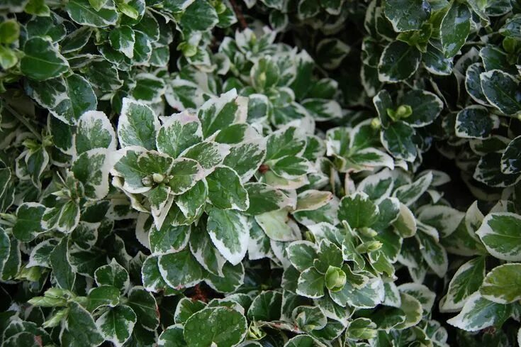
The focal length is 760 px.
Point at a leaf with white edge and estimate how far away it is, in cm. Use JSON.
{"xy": [480, 314], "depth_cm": 49.9}
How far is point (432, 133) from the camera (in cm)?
59.5
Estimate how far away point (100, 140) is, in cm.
48.6
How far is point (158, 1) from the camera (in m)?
0.518
